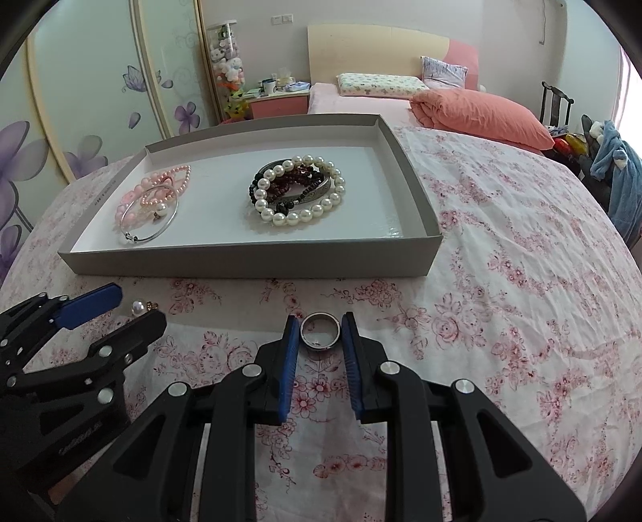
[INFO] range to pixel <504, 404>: 9 cm
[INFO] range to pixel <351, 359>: 9 cm
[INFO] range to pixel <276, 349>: 9 cm
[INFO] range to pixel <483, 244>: 16 cm
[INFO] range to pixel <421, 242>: 12 cm
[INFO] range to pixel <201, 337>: 13 cm
